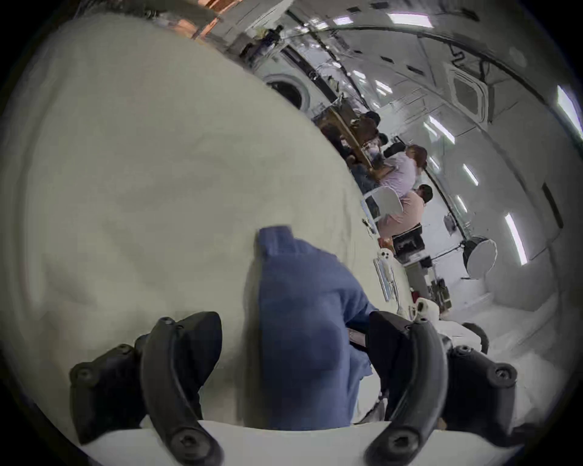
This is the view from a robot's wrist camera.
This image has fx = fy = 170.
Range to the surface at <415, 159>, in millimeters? It's about 1218 mm away.
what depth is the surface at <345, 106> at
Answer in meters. That's 1.34 m.
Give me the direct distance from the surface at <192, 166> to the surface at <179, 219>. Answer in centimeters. Close to 6 cm.
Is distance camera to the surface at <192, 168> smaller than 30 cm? yep
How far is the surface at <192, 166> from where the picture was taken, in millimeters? 132 mm from the camera.
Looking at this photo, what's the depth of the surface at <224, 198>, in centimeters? I'd estimate 15 cm.
